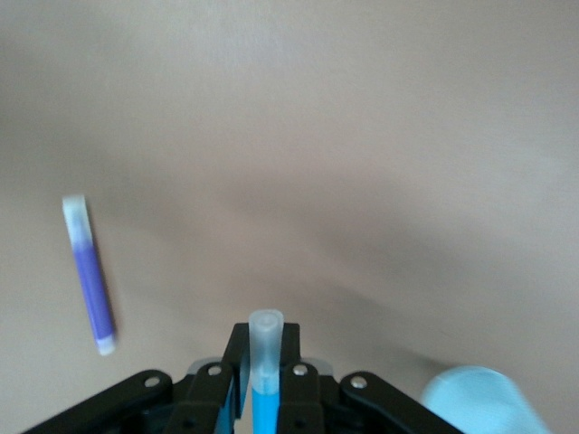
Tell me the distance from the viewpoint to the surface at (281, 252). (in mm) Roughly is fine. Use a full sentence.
Seen from the camera, the surface at (281, 252) lies at a depth of 282 mm.

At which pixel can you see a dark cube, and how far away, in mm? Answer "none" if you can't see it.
none

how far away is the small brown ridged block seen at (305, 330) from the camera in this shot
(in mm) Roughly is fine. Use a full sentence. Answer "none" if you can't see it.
none

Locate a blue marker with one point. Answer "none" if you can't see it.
(264, 380)

